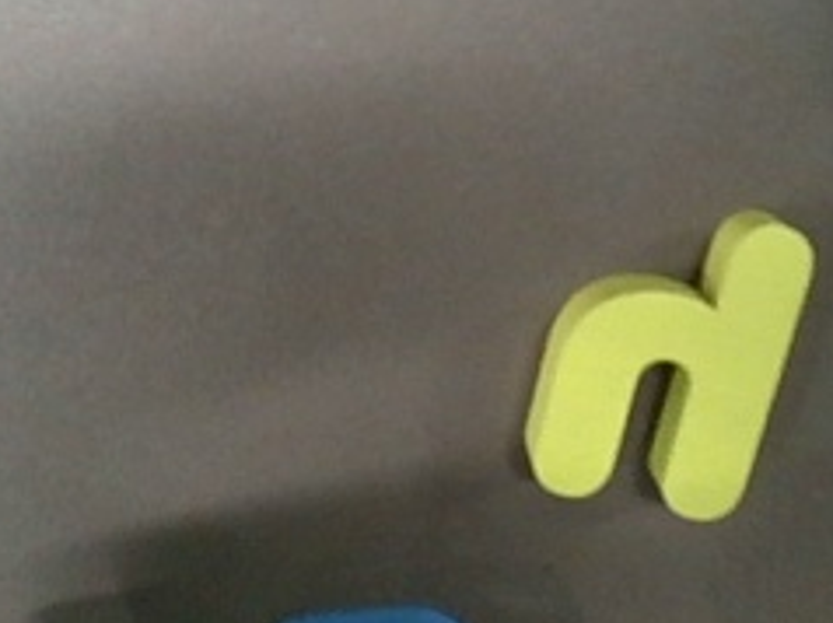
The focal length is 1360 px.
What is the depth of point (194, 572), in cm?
15.8
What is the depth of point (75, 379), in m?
0.15
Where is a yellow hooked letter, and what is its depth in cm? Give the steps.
Position in the image: (687, 365)
Edges: (555, 319), (777, 393)
Apparent size = √((777 - 555)² + (393 - 319)²) = 234 px
Real size ≈ 2.4 cm
Distance from the camera = focal length · real size / apparent size = 1360 · 2.4 / 234 = 13.9 cm
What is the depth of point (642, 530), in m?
0.15
